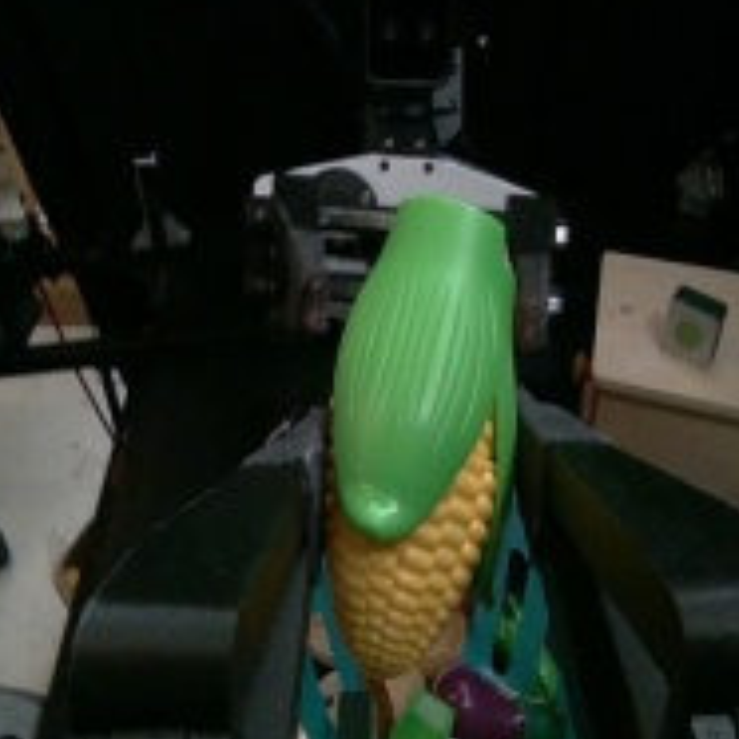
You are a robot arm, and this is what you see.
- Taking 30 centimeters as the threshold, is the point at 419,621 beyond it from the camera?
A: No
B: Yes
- A: No
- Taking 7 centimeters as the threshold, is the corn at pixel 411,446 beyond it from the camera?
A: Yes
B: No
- A: Yes
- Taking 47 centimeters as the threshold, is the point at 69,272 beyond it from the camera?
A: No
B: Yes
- B: Yes
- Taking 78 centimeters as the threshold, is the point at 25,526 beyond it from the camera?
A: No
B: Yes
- B: Yes
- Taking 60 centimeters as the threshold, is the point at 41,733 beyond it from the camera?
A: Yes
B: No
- B: No
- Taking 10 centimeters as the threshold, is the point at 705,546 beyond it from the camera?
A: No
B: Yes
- A: No
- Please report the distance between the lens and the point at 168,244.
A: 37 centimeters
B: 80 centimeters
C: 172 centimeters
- B: 80 centimeters
